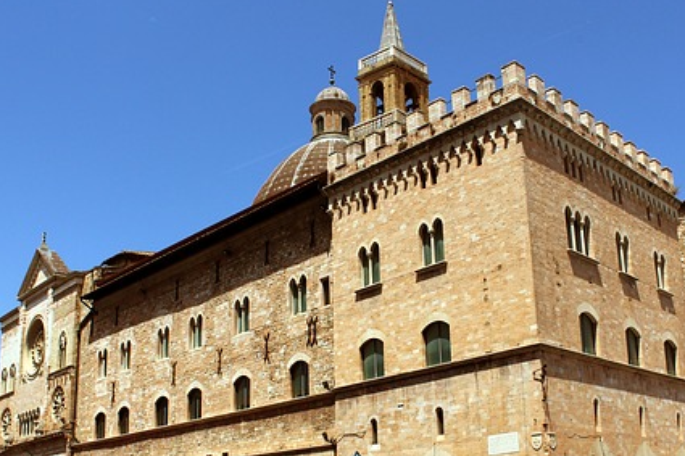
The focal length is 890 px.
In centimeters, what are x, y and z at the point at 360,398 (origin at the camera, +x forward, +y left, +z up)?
(2707, -54, -524)

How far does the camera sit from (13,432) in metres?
51.6

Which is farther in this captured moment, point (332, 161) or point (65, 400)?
point (65, 400)

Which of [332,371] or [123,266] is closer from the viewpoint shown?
[332,371]

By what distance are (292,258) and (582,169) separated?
1104 centimetres

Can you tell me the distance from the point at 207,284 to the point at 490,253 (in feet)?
51.9

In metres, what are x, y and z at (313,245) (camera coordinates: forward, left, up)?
(31.49, 1.01, -0.63)

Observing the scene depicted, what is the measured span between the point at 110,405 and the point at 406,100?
19368 mm

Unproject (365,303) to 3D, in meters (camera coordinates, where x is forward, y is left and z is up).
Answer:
(27.80, -0.71, -2.37)

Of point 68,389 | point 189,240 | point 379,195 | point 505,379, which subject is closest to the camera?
point 505,379

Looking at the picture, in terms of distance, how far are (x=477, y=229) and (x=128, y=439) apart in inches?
846

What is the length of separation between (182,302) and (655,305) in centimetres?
1937

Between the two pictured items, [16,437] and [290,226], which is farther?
[16,437]

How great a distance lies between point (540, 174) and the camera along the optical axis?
81.2 feet

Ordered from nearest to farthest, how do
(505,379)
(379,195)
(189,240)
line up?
(505,379) < (379,195) < (189,240)

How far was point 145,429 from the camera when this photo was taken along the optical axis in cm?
3810

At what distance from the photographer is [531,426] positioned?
2204 cm

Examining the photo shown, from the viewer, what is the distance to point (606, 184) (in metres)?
28.0

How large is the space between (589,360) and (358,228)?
861 cm

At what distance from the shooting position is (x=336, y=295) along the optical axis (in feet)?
95.3

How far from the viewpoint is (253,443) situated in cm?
3199

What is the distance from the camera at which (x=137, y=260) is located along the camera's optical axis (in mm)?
46948

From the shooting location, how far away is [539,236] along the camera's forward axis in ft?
78.2
